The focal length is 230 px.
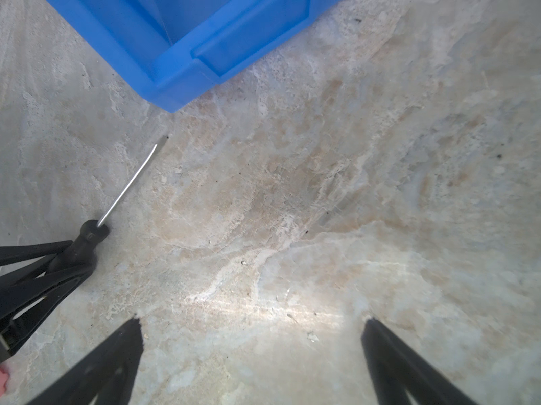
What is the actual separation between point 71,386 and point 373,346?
9.8 centimetres

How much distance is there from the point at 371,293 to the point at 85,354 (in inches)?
11.32

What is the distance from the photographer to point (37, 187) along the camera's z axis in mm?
230

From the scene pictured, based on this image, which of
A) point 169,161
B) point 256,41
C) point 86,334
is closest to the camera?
point 256,41

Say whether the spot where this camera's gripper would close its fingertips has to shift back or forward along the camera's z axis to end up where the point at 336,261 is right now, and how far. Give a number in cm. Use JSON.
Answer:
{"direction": "forward", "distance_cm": 7.7}

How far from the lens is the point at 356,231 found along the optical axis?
16.8 centimetres

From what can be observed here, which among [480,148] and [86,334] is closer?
[480,148]

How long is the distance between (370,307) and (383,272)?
0.03 m

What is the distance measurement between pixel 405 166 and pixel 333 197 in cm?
5.1

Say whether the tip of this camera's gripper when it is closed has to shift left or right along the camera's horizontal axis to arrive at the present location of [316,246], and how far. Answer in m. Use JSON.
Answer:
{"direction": "right", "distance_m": 0.038}

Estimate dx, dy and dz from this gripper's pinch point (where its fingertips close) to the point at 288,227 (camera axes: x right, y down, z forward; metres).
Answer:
(0.018, -0.032, 0.083)

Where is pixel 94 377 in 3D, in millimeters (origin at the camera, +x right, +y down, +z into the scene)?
(-53, 49, 66)

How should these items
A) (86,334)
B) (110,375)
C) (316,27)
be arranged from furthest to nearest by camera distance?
1. (86,334)
2. (316,27)
3. (110,375)

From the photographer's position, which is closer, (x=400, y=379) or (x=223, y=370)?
(x=400, y=379)

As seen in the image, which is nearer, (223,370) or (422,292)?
(422,292)

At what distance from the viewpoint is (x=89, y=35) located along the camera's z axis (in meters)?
0.11

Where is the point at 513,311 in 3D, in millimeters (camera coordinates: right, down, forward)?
(151, 63, 149)

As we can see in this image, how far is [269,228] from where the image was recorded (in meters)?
0.18

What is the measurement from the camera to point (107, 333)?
222 millimetres

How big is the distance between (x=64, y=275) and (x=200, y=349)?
129 millimetres

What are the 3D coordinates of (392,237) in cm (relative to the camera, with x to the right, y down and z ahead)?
(8.4, 2.3, 16.3)

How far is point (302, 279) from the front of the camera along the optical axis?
178 millimetres

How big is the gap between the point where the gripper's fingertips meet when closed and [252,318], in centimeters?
10.1

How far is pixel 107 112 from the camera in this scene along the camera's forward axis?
204 mm

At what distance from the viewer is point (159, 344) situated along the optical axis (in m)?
0.21

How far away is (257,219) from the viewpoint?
0.18 meters

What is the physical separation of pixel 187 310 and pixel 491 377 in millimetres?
222
